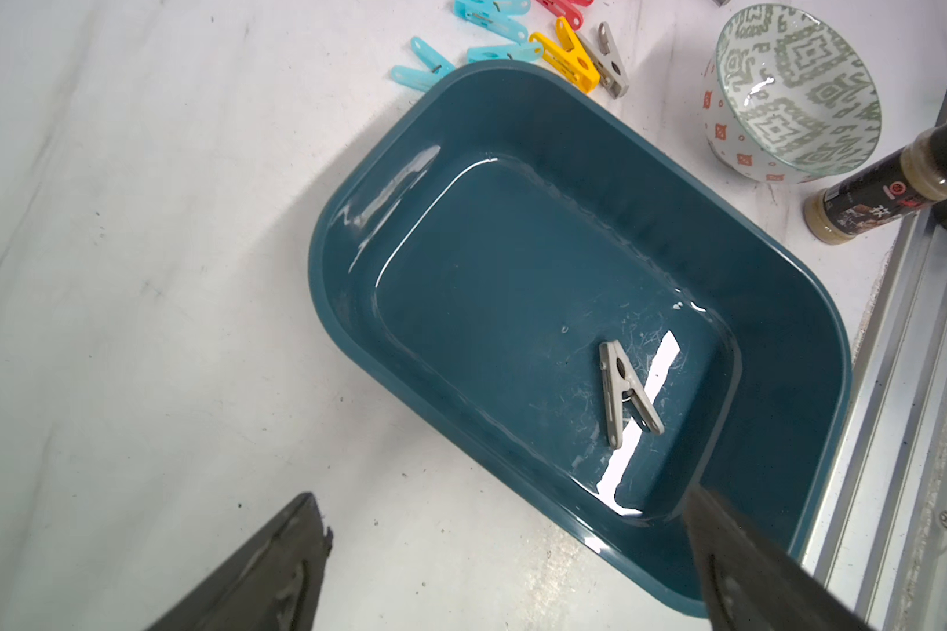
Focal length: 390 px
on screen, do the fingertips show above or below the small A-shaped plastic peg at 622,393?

Below.

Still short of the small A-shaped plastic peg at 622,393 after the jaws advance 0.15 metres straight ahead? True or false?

False.

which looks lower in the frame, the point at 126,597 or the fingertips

The point at 126,597.

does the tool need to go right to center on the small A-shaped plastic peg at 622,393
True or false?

True.

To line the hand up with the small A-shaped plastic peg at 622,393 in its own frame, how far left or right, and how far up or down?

0.077 metres right; 0.067 metres down.

